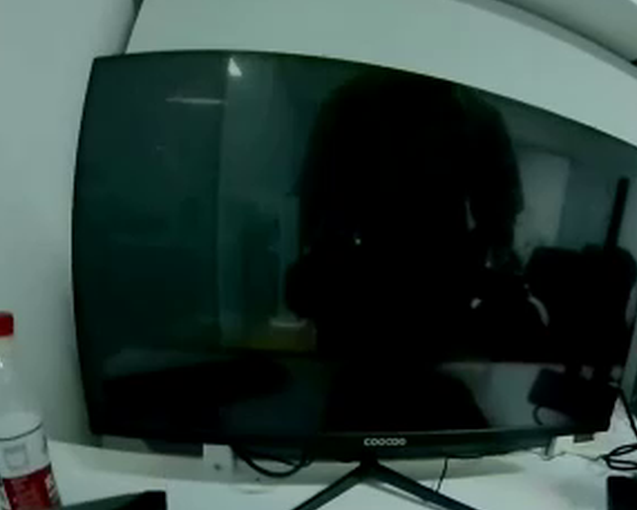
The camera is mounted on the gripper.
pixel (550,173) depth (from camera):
28.8 cm
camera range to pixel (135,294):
29.3 cm
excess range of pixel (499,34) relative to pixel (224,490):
31.8 cm
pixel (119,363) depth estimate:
29.5 cm
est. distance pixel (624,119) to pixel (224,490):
116.4 cm
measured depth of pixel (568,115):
65.6 cm
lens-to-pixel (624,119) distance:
66.4 cm
